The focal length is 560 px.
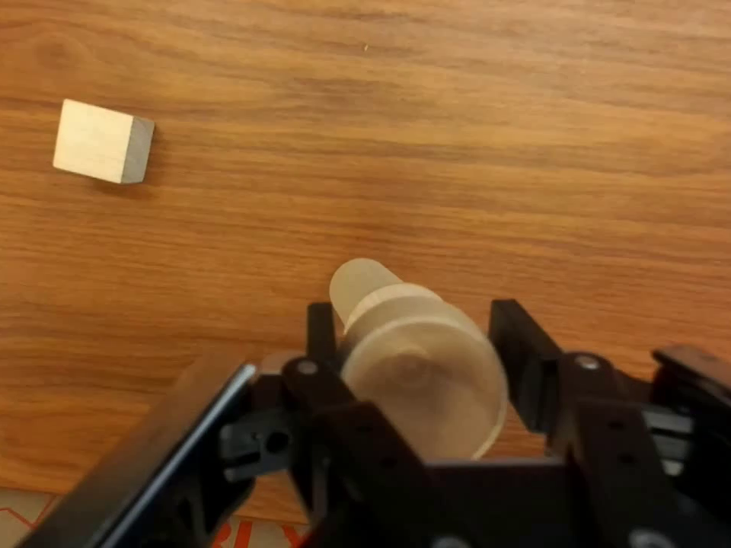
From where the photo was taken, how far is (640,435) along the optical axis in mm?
98

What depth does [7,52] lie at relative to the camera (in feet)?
0.82

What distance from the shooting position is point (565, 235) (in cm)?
27.2

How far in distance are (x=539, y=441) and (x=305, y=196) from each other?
17.0 cm

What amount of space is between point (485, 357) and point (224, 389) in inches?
2.81

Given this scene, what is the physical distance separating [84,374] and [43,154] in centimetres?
11.2

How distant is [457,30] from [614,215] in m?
0.11

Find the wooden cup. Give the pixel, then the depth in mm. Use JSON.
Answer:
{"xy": [427, 387], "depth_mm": 152}

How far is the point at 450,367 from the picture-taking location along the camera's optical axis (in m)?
0.15

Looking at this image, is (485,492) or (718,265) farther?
(718,265)

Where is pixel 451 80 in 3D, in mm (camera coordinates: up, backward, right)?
(88, -258, 39)

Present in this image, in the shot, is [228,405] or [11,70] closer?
[228,405]

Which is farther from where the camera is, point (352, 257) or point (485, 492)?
point (352, 257)

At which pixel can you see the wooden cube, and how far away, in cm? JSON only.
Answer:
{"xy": [92, 141], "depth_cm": 23.0}

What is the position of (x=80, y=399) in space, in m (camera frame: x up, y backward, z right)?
(-0.066, -0.282, -0.149)

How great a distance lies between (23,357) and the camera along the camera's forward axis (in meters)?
0.28

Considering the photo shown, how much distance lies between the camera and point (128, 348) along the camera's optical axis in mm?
277

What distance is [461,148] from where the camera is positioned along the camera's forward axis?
0.864ft

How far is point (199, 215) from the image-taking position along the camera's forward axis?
0.27m
